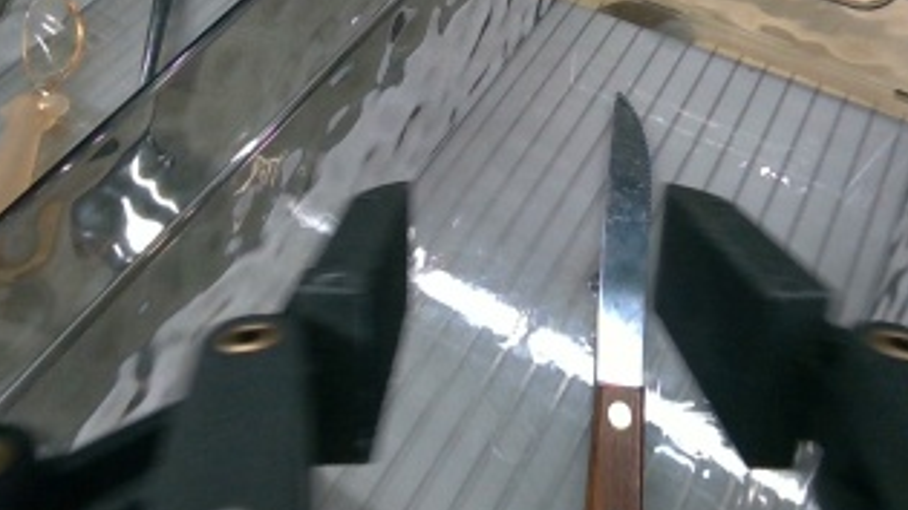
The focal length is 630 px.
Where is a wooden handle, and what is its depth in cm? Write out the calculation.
Position in the image: (615, 471)
Edges: (593, 457), (642, 459)
Span in pixels = sqrt((642 - 593)**2 + (459 - 457)**2) = 49 px
Actual span ~ 1.3 cm
Distance from the camera = focal length * actual span / span in pixels = 630 * 1.3 / 49 = 16.7 cm
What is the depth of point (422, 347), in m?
0.193
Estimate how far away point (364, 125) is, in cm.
18.4
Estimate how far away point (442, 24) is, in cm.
19.7
